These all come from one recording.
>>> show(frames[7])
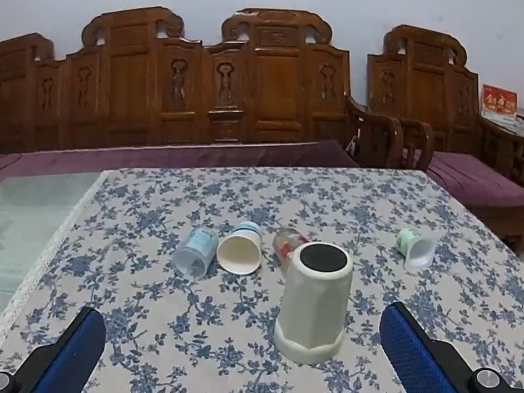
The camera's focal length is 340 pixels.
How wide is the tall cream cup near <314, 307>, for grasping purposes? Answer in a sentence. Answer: It's about 7.4 centimetres across.
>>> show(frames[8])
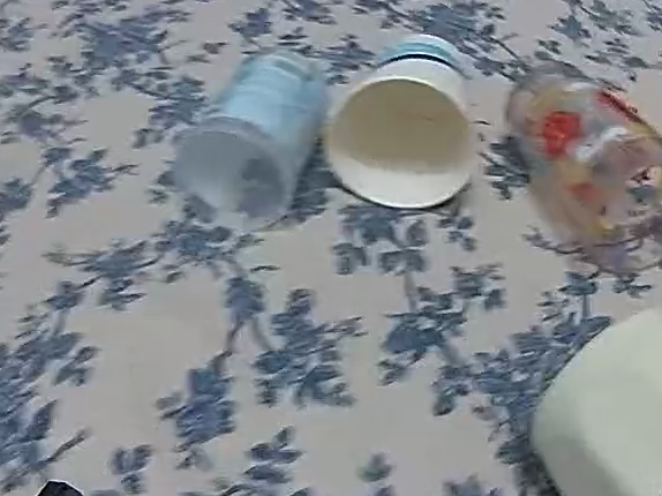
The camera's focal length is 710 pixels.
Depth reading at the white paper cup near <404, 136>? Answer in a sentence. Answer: The camera is 32.9 centimetres from the white paper cup near <404, 136>.
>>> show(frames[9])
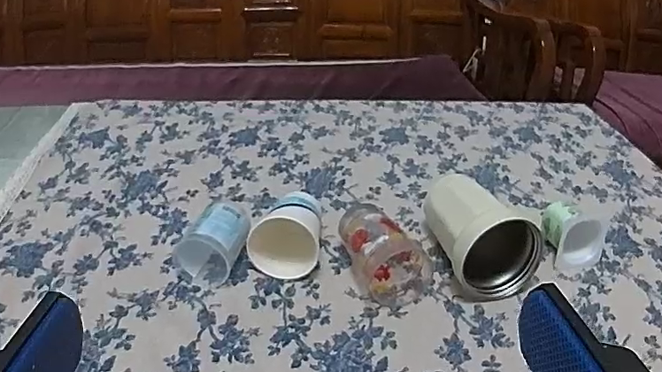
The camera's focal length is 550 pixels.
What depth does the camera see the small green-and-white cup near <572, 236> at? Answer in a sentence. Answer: I'd say 53.1 centimetres.
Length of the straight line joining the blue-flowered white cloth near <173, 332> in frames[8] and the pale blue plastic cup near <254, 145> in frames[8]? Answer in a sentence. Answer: The distance is about 8.9 centimetres.
